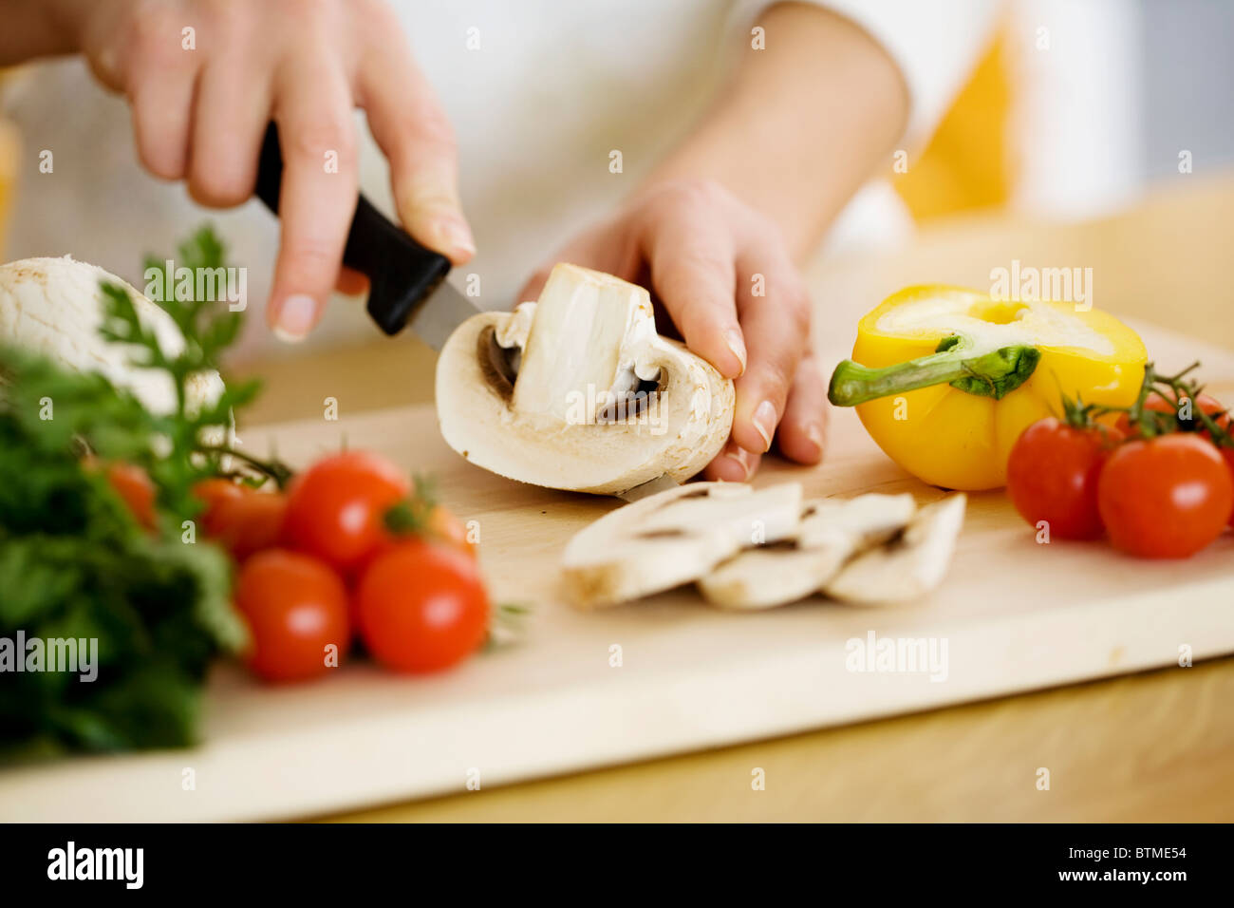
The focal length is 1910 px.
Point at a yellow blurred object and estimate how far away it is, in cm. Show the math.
Location: (976, 377)
Endpoints: (831, 399), (1144, 349)
Size in the image = √((1144 − 831)² + (399 − 349)²) = 317 px
Actual size ≈ 8.7 cm
Depth = focal length × actual size / size in the image = 1910 × 8.7 / 317 = 52.4 cm
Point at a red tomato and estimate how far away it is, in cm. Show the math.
Location: (422, 607)
Endpoints: (361, 632), (482, 583)
Size in the image = √((482 − 361)² + (632 − 583)²) = 131 px
Actual size ≈ 2.9 cm
Depth = focal length × actual size / size in the image = 1910 × 2.9 / 131 = 42.3 cm
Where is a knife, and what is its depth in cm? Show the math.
Location: (385, 263)
Endpoints: (262, 150), (455, 328)
Size in the image = √((455 − 262)² + (328 − 150)²) = 263 px
Actual size ≈ 7.5 cm
Depth = focal length × actual size / size in the image = 1910 × 7.5 / 263 = 54.5 cm
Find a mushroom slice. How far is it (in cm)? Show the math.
Location: (580, 390)
Endpoints: (437, 370), (731, 410)
Size in the image = √((731 − 437)² + (410 − 370)²) = 297 px
Actual size ≈ 8.1 cm
Depth = focal length × actual size / size in the image = 1910 × 8.1 / 297 = 52.1 cm
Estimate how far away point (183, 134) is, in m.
0.55
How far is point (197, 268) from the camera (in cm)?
43.4
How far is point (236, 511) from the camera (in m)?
0.44
